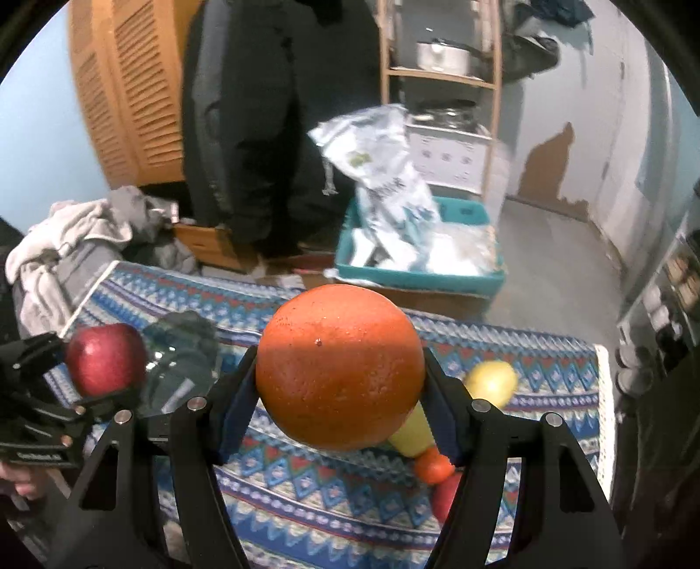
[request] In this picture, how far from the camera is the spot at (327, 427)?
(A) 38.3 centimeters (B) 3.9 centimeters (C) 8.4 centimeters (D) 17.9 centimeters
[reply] C
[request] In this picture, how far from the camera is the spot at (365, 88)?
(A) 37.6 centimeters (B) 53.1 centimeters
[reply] B
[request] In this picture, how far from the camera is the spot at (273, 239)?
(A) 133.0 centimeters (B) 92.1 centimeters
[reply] B
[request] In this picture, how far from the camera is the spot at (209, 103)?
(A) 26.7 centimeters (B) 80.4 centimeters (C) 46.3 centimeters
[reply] C
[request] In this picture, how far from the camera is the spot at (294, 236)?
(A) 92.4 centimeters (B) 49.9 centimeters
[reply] A
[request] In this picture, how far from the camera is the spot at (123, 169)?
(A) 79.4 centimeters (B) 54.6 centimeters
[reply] A
